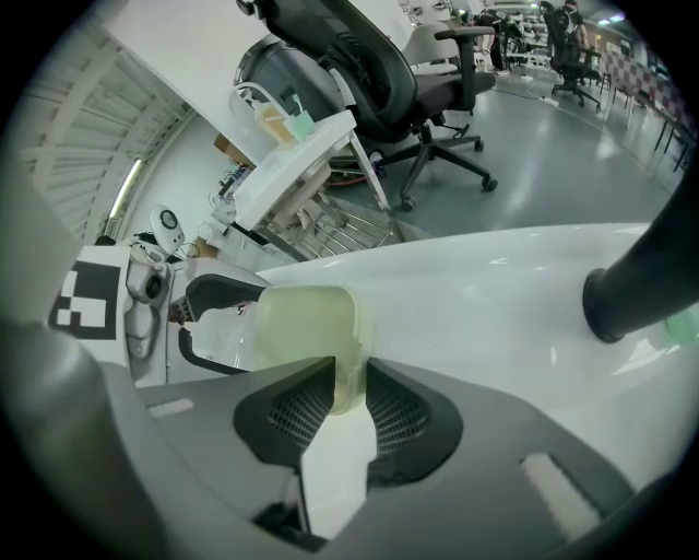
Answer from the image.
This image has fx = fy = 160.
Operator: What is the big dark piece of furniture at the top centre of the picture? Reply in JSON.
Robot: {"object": "office chair"}
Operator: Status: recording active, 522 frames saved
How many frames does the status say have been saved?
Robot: The status says 522 frames have been saved.
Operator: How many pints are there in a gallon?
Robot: There are 8 pints in a gallon.
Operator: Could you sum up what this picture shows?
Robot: A fisheye view from a gripper shows its dark-tipped jaws at a pale, translucent greenish object over a glossy white surface, with office chairs and a large workspace behind.
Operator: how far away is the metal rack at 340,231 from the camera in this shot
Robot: 39.4 inches
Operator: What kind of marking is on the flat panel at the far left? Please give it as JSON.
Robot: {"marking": "black and white square-block pattern, like a fiducial marker"}
